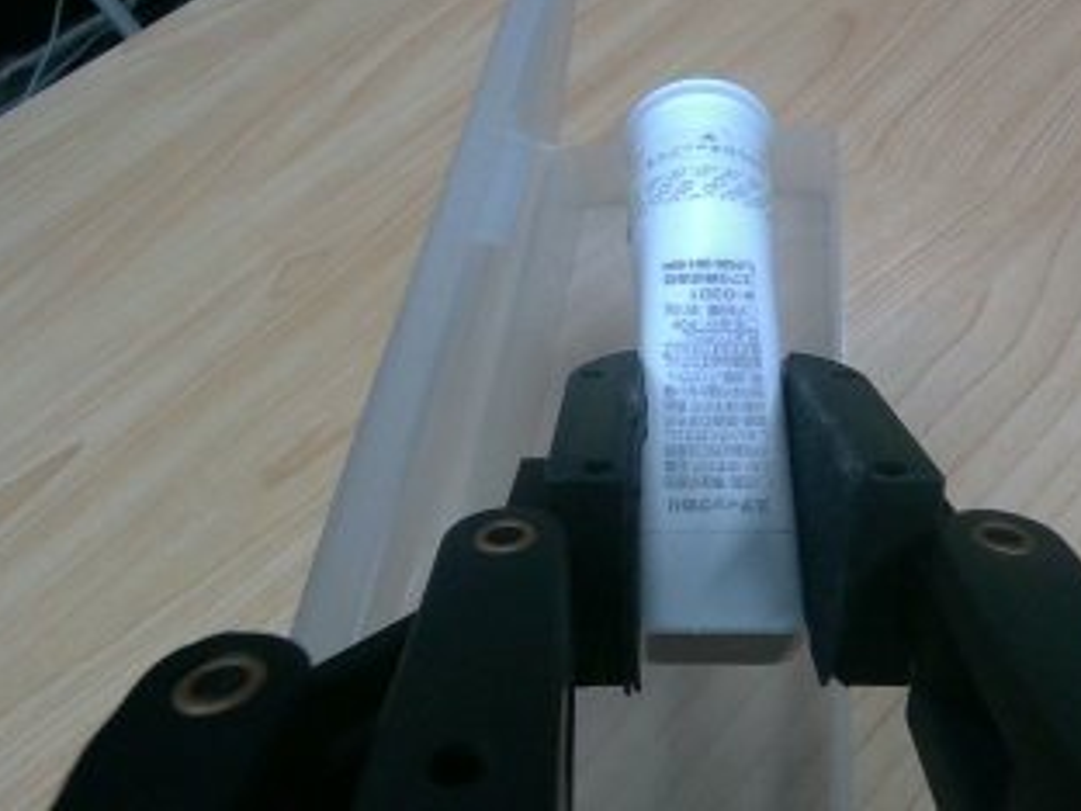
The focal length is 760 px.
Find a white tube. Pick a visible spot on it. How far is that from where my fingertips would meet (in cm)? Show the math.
Where the fingertips would meet: pixel (705, 445), depth ≈ 11.4 cm
White tube: pixel (705, 310), depth ≈ 10.4 cm
Ahead = object depth - fingertip depth = 10.4 - 11.4 = -1.0 cm
Right of the fingertips ≈ -0.1 cm
Down from the fingertips ≈ -1.9 cm
Distance = √(ahead² + right² + down²) = √((-1.0)² + (-0.1)² + (-1.9)²) = 2.1 cm
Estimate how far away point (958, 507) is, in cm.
14.8
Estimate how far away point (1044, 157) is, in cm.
18.9
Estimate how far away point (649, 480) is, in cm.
9.4
